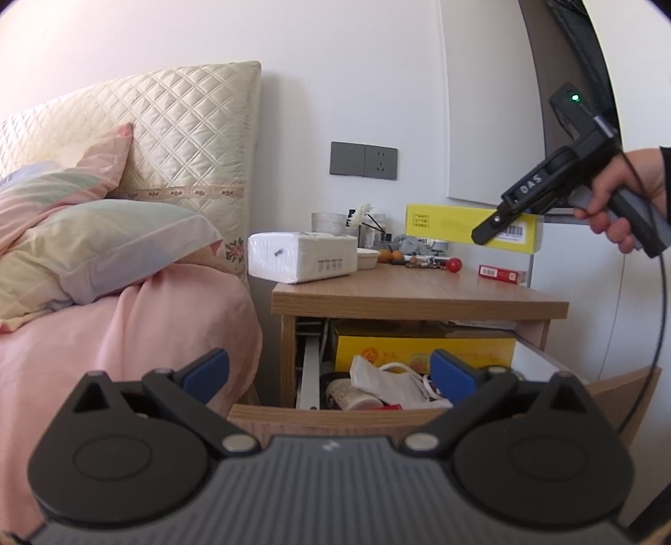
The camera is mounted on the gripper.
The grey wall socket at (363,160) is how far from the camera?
Roughly 72.8cm.
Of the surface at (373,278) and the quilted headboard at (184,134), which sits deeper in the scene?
The quilted headboard at (184,134) is farther.
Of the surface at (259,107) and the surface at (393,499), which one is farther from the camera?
It's the surface at (259,107).
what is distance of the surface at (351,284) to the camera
38.0cm, roughly.
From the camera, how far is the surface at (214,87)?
55.2cm or so.
